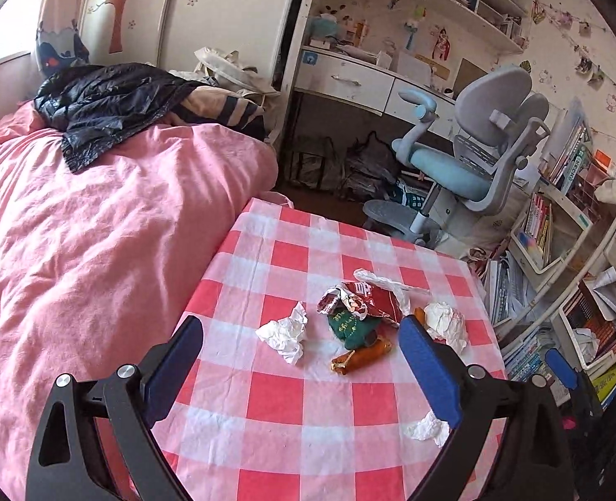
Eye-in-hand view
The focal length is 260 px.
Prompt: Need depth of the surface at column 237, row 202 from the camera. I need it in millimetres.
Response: Somewhere near 453 millimetres.

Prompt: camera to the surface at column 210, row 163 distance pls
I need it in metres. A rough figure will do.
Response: Around 0.46 metres.

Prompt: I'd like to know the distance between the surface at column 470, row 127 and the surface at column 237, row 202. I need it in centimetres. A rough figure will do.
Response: About 68 centimetres.

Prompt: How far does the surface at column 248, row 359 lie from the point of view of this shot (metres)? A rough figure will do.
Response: Roughly 0.25 metres from the viewpoint.

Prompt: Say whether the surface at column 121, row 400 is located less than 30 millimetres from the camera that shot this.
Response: no

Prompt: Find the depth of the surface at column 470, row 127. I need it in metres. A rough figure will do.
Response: Depth: 0.57 metres.

